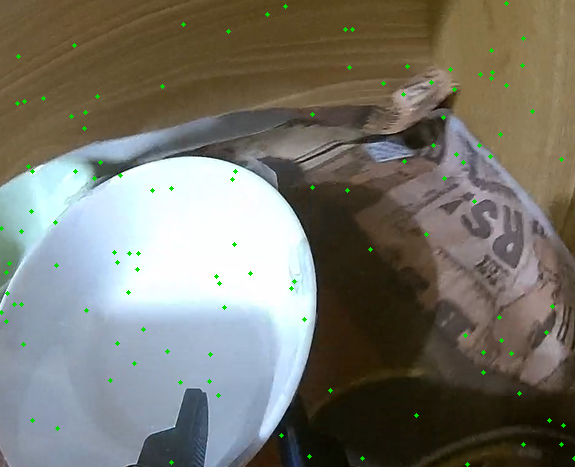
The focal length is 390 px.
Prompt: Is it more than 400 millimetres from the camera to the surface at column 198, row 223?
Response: nope

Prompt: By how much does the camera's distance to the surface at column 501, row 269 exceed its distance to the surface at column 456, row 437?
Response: 55 millimetres

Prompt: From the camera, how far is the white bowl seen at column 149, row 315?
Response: 172 millimetres

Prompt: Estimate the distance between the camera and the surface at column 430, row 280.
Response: 181 millimetres

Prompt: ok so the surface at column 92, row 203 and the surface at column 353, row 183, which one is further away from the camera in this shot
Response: the surface at column 353, row 183

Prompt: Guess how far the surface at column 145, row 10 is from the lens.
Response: 222 millimetres

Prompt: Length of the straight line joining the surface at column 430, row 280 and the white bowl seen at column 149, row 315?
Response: 137 millimetres

